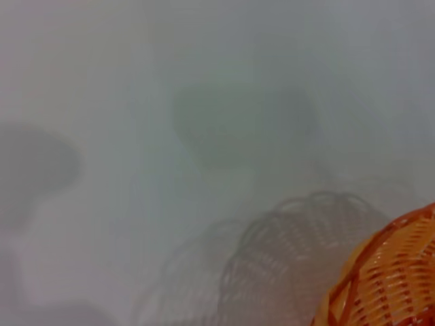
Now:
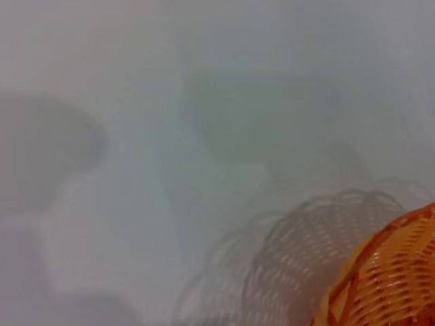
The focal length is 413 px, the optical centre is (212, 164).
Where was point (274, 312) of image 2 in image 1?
[252, 308]
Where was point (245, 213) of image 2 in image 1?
[221, 216]
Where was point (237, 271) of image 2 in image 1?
[215, 270]
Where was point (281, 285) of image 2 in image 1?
[257, 282]
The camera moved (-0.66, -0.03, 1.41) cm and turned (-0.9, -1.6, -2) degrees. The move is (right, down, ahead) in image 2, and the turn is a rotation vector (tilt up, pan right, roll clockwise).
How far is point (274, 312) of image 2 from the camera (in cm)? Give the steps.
Same point in image 1: (252, 308)
Lens distortion: small
With the camera's turn undone = (252, 308) rotated by (0.9, 1.6, 2) degrees = (258, 303)
Shift in x = 258 - 274 = -16 px
Pixels from centre = 258 - 212 = 46 px
Depth = (focal length * move right - pixels from centre * move ahead) / shift = (413 * (-0.66) - 46 * 1.41) / (-16) = (-272.58 - 64.86) / (-16) = -337.44 / (-16) = 21.1 cm
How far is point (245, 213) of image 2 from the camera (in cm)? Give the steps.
Same point in image 1: (221, 216)
Lens distortion: small
With the camera's turn undone = (221, 216) rotated by (0.9, 1.6, 2) degrees = (231, 210)
Shift in x = 231 - 245 = -14 px
Pixels from centre = 231 - 212 = 19 px
Depth = (focal length * move right - pixels from centre * move ahead) / shift = (413 * (-0.66) - 19 * 1.41) / (-14) = (-272.58 - 26.79) / (-14) = -299.37 / (-14) = 21.4 cm
